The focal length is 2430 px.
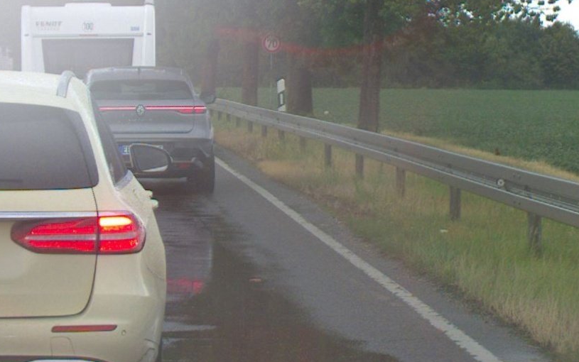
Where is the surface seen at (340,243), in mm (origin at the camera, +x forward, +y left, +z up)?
(20944, -439, -528)

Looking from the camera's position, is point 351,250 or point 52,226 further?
point 351,250

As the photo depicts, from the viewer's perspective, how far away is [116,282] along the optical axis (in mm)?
8911

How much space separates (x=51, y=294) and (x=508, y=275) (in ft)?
25.9

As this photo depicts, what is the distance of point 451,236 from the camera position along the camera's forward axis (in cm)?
2072

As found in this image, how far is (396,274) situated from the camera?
17.8 meters

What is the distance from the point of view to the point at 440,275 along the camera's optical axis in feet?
57.3

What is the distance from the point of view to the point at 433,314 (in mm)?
14865

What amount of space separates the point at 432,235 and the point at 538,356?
25.1ft

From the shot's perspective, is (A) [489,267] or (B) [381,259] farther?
(B) [381,259]

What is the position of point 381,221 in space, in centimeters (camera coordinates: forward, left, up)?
(2243, -85, -37)

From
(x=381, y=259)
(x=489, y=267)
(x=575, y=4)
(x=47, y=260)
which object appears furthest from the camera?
(x=575, y=4)

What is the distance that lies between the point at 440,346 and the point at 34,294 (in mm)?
4750

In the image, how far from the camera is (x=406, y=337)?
44.8ft

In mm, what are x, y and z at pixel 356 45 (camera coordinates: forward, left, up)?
(70886, -1946, 3909)

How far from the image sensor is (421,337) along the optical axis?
45.1 feet

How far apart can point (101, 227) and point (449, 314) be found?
6.33 meters

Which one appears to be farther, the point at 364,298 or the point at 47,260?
the point at 364,298

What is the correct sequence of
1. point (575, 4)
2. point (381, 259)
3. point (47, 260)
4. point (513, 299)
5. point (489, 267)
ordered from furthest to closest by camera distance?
point (575, 4)
point (381, 259)
point (489, 267)
point (513, 299)
point (47, 260)

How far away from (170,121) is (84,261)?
19193mm

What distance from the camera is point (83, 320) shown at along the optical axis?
8.88 metres

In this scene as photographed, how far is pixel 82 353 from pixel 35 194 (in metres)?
0.61

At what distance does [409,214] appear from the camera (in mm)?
23875
